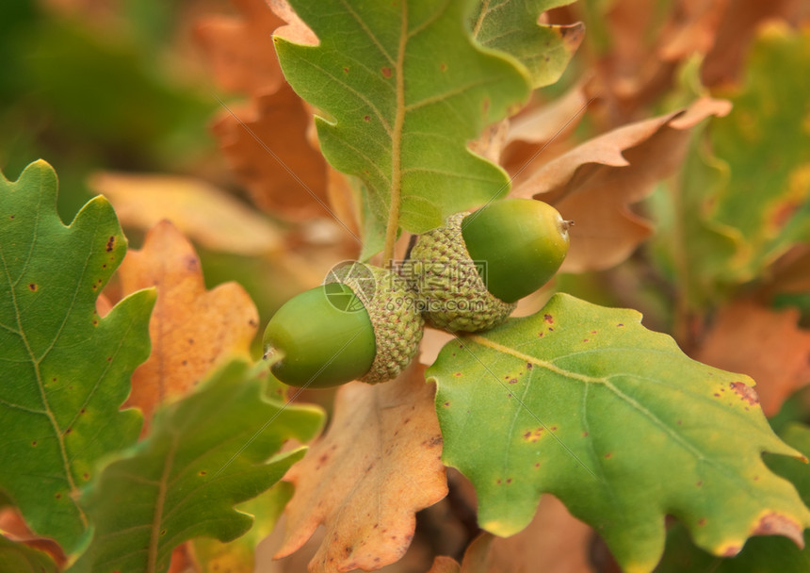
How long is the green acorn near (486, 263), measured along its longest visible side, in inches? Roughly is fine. 1 in
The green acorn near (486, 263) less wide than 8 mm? no
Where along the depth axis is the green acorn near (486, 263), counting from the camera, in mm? 177 mm
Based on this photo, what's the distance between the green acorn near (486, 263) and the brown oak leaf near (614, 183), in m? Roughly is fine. 0.04 m
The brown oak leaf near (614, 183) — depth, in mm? 204 mm
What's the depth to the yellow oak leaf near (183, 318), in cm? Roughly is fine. 20 cm
